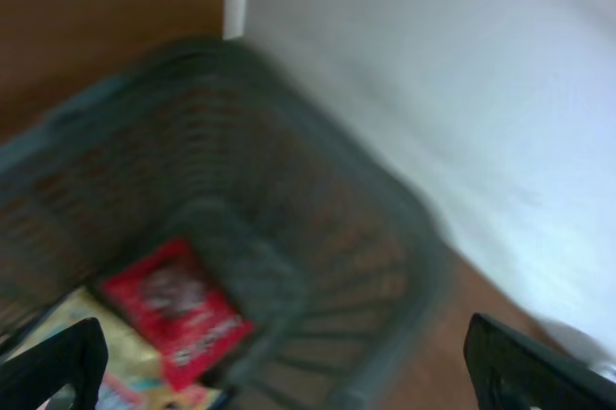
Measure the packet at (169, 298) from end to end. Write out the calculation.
Physical size ≈ 15.9 cm
Edges: (142, 260), (216, 363)
Size in the image = √((216 − 142)² + (363 − 260)²) = 127 px
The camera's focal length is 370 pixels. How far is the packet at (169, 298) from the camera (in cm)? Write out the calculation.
Distance = focal length × physical size / size in the image = 370 × 15.9 / 127 = 46.3 cm
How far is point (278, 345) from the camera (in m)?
0.482
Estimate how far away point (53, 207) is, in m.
0.345
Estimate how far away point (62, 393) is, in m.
0.082
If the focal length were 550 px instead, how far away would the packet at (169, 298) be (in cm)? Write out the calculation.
Distance = focal length × physical size / size in the image = 550 × 15.9 / 127 = 68.9 cm
